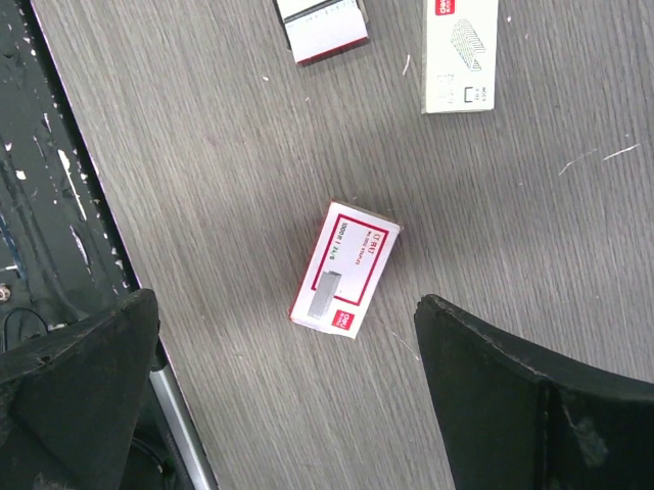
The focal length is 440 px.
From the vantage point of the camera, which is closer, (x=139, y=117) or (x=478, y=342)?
(x=478, y=342)

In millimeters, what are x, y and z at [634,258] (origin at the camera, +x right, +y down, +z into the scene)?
(158, 7, 239)

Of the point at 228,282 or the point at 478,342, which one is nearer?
the point at 478,342

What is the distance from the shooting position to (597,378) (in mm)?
82

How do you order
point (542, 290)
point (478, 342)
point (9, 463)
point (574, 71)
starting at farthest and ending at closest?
point (542, 290) > point (574, 71) > point (478, 342) > point (9, 463)

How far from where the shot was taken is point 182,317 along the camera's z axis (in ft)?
0.835

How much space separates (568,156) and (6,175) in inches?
11.90

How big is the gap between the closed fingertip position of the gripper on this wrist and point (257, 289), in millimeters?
104

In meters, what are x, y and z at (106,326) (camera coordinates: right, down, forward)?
(-0.056, 0.020, 0.107)

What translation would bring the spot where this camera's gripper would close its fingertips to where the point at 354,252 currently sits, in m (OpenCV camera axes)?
(0.028, -0.016, 0.077)

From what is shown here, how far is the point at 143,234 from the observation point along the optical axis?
24.4 cm

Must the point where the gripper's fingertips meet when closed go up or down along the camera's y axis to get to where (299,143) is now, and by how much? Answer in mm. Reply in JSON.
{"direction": "up", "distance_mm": 73}

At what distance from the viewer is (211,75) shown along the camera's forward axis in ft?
0.736

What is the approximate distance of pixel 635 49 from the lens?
217mm

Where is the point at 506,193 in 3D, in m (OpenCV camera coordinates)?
(0.091, -0.026, 0.234)

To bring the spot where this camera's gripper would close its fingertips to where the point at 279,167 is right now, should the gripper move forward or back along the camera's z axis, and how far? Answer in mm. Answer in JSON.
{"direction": "forward", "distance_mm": 86}

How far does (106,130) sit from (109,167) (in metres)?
0.020

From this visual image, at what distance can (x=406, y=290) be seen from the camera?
0.247 meters

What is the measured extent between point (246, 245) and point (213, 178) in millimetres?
41

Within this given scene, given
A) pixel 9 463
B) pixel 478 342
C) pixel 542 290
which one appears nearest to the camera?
pixel 9 463

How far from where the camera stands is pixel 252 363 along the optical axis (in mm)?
260

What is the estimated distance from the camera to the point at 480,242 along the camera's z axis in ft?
0.786

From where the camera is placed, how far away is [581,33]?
0.709 feet

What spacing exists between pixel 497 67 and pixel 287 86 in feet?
0.336

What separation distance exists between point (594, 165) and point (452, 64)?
0.091 m

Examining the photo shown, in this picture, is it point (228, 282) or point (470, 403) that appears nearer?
point (470, 403)

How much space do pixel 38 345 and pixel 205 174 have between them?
155mm
